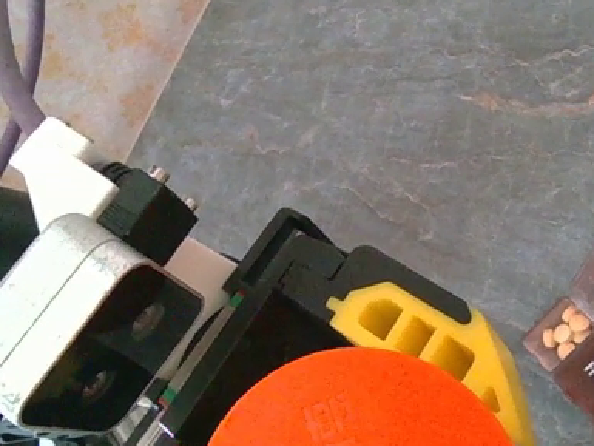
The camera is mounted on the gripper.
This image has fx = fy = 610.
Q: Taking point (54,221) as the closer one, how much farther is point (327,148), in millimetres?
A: 364 millimeters
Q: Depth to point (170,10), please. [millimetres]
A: 744 millimeters
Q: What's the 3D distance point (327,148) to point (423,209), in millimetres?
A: 114 millimeters
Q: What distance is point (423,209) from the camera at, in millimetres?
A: 422 millimeters
